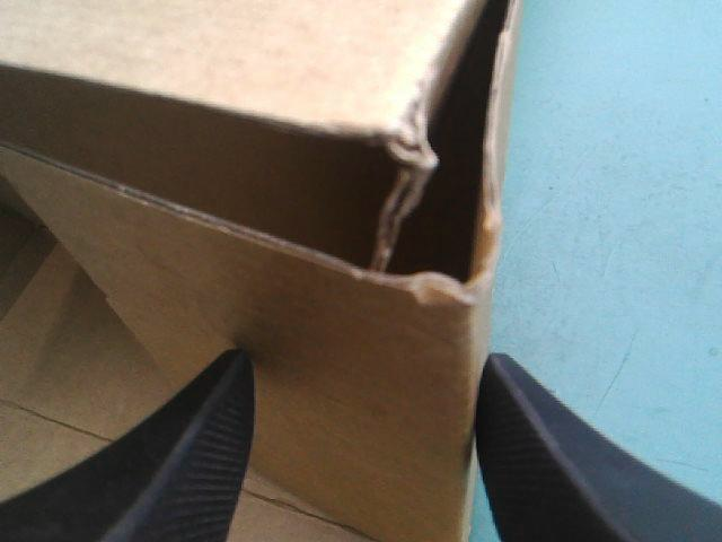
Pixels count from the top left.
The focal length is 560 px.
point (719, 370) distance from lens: 24.6 centimeters.
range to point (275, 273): 9.2 centimeters.
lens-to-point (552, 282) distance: 28.4 centimeters.
